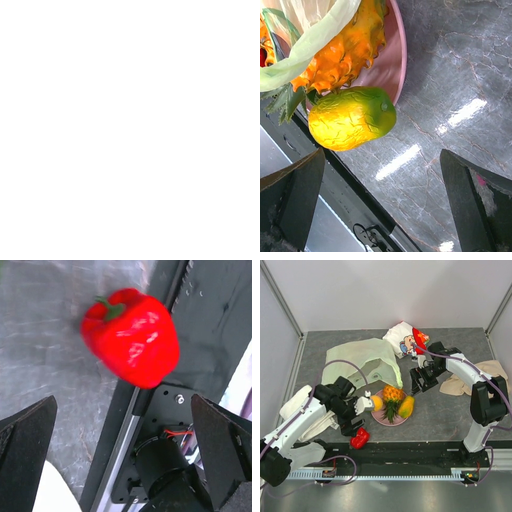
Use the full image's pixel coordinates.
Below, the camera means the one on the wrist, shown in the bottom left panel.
The black rail at (201, 303) is positioned to the gripper's right.
The gap between the jaw tips and the red pepper at (132, 337) is about 5.4cm.
In the pointing direction, the distance still to close between the jaws and the black rail at (201, 303) is 13.8cm.
